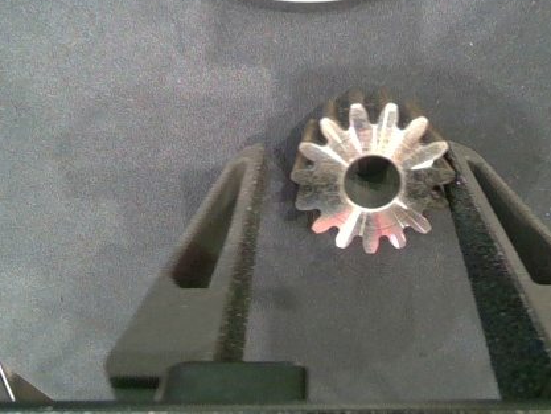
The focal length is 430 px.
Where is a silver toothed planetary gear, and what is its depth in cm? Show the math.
Position in the image: (393, 181)
Opposite edges: (304, 131), (426, 208)
Apparent size = sqrt((426 - 304)^2 + (208 - 131)^2) = 144 px
Actual size: about 3.8 cm
Distance = focal length * actual size / apparent size = 430 * 3.8 / 144 = 11.3 cm
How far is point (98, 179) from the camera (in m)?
0.143
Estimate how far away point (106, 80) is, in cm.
13.1
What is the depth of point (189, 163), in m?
0.139
